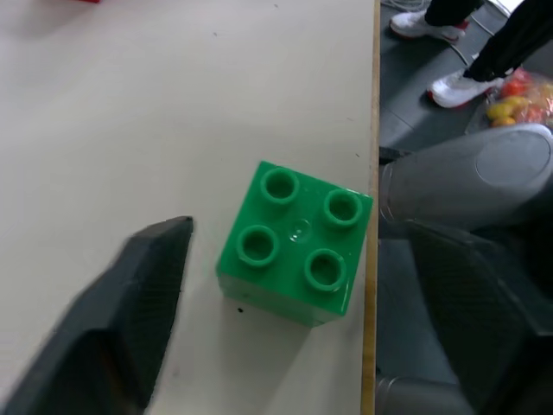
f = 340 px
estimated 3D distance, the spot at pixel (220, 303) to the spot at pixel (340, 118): 88 mm
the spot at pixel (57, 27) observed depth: 160 mm
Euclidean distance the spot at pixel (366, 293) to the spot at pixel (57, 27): 183 mm
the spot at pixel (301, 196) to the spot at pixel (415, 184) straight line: 278 mm
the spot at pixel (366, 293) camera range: 118 mm
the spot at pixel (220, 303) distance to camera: 108 mm
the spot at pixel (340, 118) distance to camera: 142 mm
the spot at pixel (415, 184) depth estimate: 339 mm
